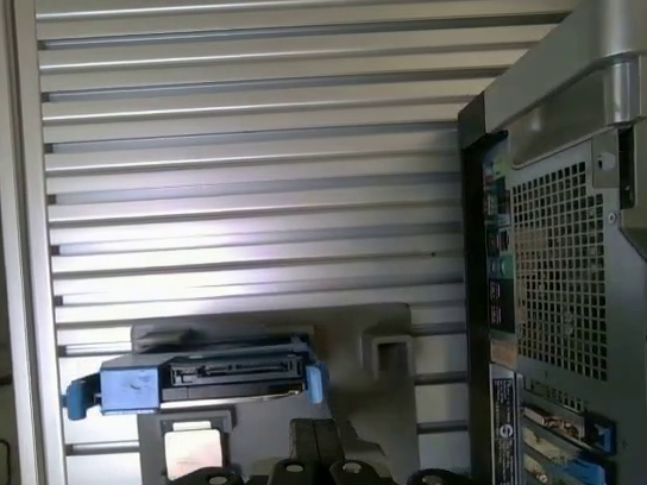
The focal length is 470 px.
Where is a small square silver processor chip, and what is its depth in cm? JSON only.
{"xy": [193, 452], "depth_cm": 35.0}
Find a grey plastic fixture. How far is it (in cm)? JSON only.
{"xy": [385, 404], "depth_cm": 36.7}
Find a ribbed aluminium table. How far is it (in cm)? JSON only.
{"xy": [255, 143], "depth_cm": 36.3}
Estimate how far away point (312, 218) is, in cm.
36.5
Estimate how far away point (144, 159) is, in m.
0.364
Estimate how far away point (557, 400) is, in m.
0.273
